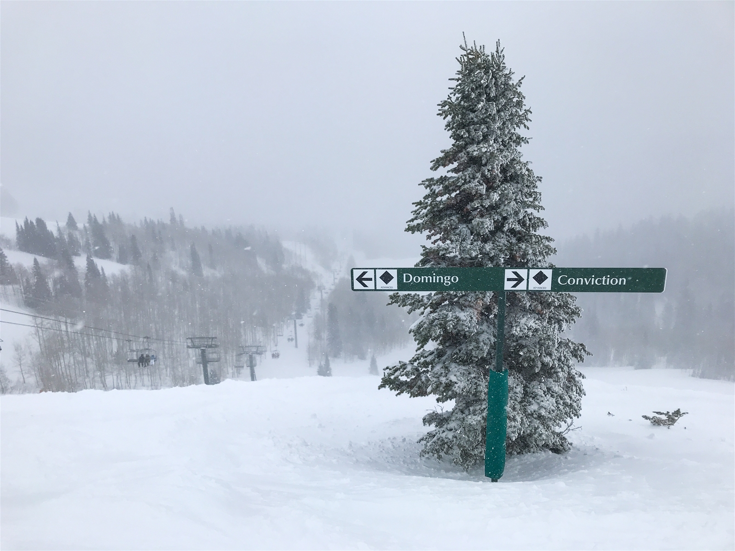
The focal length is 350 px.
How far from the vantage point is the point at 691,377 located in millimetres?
73250

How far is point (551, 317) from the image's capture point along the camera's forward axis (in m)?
7.64

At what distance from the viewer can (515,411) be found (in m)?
7.05

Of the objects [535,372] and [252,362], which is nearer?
[535,372]

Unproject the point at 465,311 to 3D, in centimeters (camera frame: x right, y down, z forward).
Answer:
(203, 74, 736)

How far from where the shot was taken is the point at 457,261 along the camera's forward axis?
7566mm

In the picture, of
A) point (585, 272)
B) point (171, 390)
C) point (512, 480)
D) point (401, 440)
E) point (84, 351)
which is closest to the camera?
point (585, 272)

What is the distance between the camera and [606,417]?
11.6m

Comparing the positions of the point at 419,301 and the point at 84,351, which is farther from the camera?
the point at 84,351

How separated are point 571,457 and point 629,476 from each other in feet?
7.06

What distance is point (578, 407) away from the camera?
790cm

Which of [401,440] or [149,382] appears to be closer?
[401,440]

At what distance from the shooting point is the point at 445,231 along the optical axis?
25.6ft

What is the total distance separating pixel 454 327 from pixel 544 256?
7.92 feet

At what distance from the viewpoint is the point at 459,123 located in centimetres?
761

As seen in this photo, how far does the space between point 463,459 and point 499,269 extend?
4.30 metres

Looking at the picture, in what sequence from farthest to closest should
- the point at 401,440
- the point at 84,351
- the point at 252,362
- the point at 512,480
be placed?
the point at 84,351, the point at 252,362, the point at 401,440, the point at 512,480

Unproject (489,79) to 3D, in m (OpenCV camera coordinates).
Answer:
(2.52, -4.06, 7.36)

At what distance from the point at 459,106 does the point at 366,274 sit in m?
4.33

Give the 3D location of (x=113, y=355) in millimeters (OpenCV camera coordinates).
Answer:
(-50003, 15674, 69750)

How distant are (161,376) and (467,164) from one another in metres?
79.3

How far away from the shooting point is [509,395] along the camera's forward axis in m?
7.25

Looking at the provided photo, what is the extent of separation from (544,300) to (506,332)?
103cm
